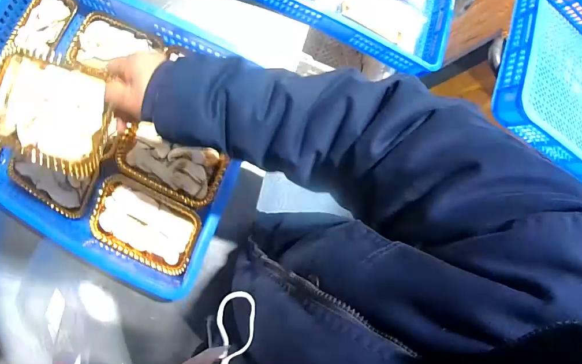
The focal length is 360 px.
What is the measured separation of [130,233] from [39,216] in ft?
0.584

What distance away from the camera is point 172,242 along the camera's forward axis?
59.0cm

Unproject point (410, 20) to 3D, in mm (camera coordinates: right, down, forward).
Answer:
(332, -448, 882)

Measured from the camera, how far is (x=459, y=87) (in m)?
0.941

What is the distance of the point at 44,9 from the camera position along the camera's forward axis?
1.715ft

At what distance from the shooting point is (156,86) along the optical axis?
1.068 feet

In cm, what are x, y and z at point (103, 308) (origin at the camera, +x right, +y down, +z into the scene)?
(-33.8, 23.6, 55.0)

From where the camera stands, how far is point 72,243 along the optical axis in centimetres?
52.1

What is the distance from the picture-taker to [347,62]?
106.7 centimetres

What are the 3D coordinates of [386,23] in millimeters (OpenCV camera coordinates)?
(253, -424, 865)

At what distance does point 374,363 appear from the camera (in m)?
0.161

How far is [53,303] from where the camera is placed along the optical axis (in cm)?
44.7

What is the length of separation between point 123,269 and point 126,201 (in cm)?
11.8

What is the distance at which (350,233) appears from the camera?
0.249 metres
